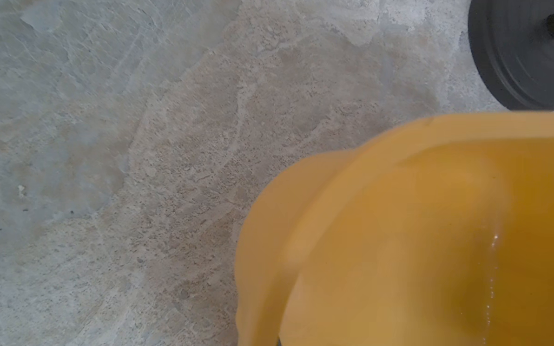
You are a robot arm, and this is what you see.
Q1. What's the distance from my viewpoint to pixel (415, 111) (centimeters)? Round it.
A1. 22 centimeters

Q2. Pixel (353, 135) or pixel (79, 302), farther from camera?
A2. pixel (353, 135)

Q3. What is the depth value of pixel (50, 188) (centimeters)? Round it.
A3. 14 centimeters

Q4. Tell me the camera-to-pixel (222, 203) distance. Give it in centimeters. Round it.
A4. 16 centimeters

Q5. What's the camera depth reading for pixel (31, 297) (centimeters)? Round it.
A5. 13 centimeters

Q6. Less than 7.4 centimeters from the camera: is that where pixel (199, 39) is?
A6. no

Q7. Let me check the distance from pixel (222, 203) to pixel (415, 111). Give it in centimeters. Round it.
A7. 14 centimeters

